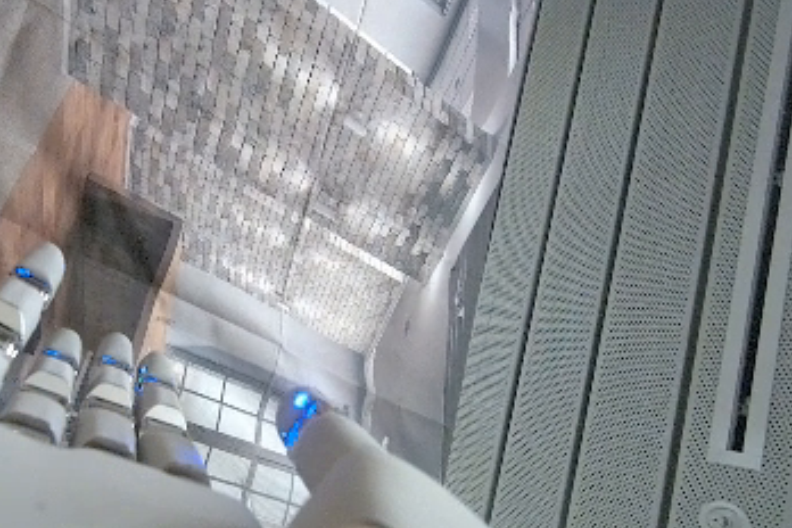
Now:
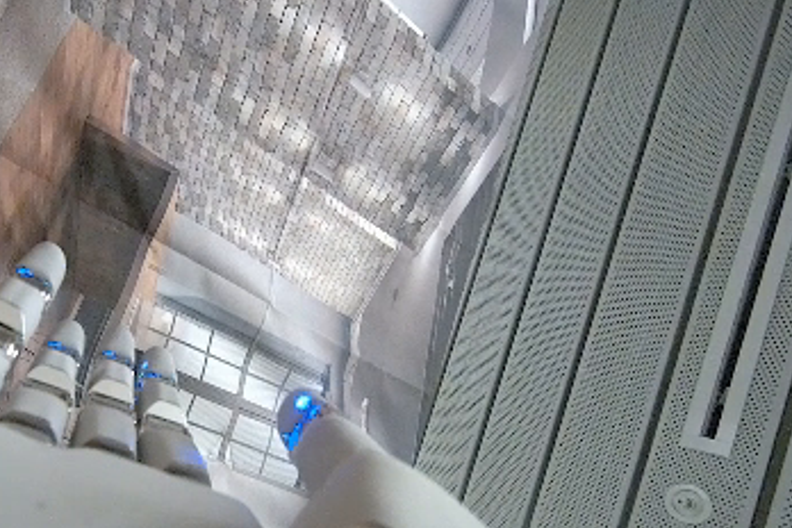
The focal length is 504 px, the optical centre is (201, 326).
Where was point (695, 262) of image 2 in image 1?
[697, 274]
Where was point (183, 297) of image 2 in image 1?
[193, 346]
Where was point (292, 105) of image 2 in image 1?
[290, 148]
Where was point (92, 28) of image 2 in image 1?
[89, 88]
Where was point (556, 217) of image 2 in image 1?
[552, 236]
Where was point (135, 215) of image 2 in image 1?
[140, 266]
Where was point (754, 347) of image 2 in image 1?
[770, 355]
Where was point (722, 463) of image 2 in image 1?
[754, 476]
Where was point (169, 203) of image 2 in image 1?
[174, 253]
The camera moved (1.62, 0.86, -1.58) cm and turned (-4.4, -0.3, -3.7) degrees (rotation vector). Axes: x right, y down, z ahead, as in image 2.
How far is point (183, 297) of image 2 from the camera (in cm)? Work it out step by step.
In image 1: (193, 346)
Lens distortion: small
Without the rotation = (193, 346) rotated by (4.4, 0.3, 3.7) degrees = (196, 307)
Disparity in x = 196 - 183 = 13 px
Pixels from centre = 196 - 201 = -5 px
Depth = (focal length × move right - pixels from centre × move ahead) / disparity = (504 × 1.62 - (-5) × (-1.58)) / 13 = (816.48 - 7.9) / 13 = 808.58 / 13 = 62.2 cm
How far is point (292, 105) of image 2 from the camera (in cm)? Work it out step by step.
In image 1: (290, 148)
Lens distortion: small, but non-square pixels can throw off triangulation
Depth ≈ 67.7 cm
